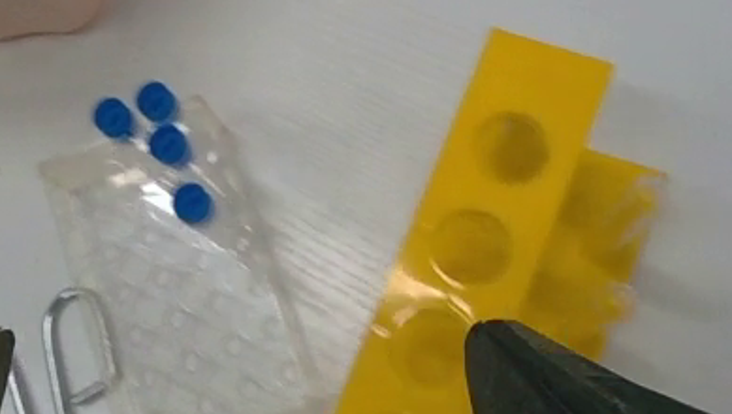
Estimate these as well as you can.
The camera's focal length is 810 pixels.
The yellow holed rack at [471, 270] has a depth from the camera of 24.2 centimetres.
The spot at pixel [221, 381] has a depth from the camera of 32.6 centimetres.
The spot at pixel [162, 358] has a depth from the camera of 33.1 centimetres.
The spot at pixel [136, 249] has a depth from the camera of 34.3 centimetres.
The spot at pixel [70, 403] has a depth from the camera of 33.0 centimetres.
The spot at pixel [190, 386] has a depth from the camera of 32.7 centimetres.
